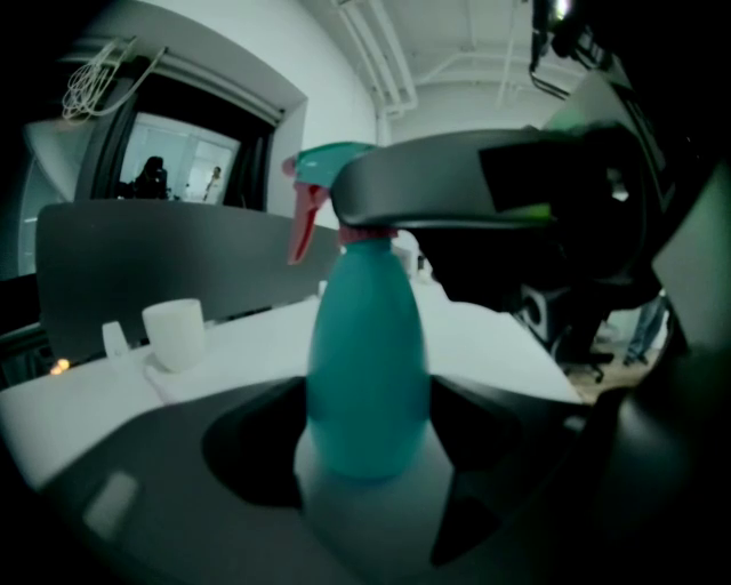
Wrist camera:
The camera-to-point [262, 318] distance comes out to fourteen inches.
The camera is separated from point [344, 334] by three inches.
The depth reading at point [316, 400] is three inches.
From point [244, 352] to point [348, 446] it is nine inches.
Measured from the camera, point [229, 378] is six inches away.
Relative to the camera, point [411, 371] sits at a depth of three inches.
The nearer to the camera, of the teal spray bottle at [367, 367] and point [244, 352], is the teal spray bottle at [367, 367].
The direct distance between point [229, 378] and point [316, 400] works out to seven inches.
